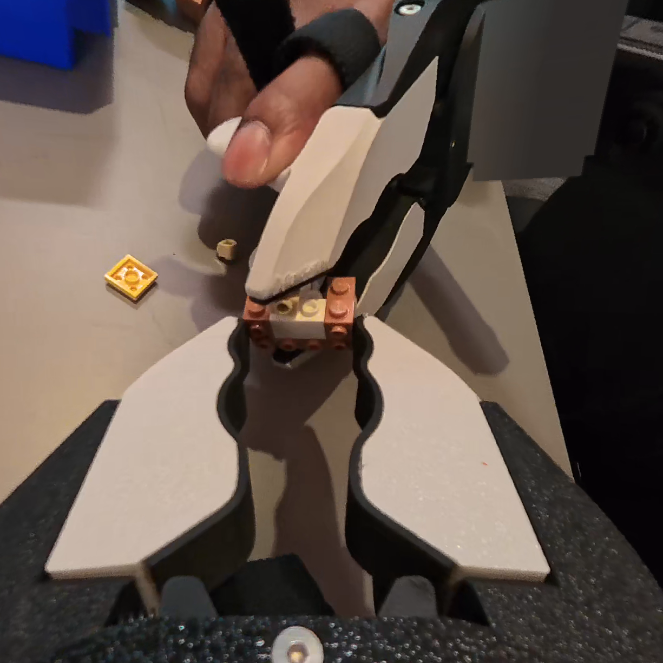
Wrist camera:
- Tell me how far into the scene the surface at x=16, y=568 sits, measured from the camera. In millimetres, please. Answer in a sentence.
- The z-distance from the camera to the surface at x=16, y=568 is 56 mm.
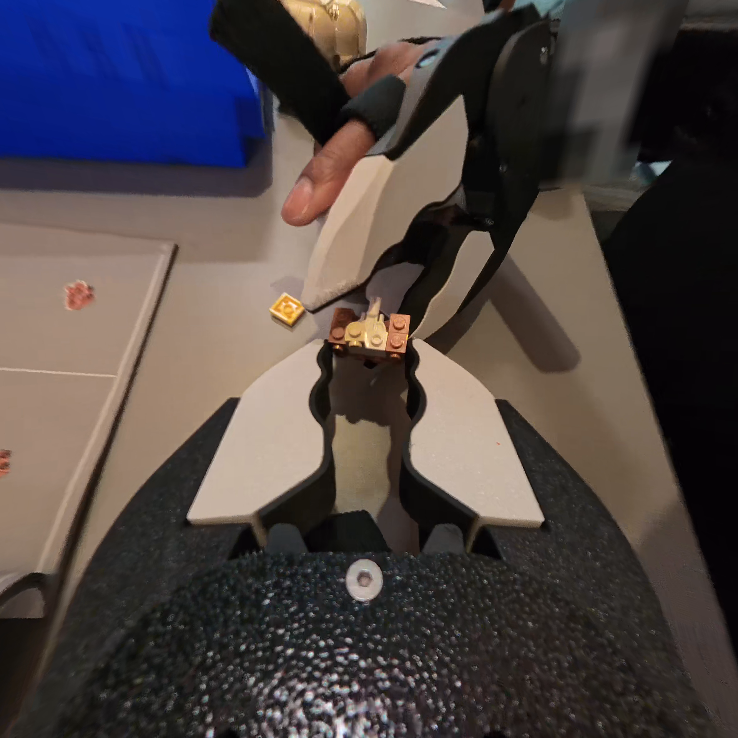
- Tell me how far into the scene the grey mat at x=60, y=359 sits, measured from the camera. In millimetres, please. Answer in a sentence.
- The z-distance from the camera to the grey mat at x=60, y=359 is 164 mm.
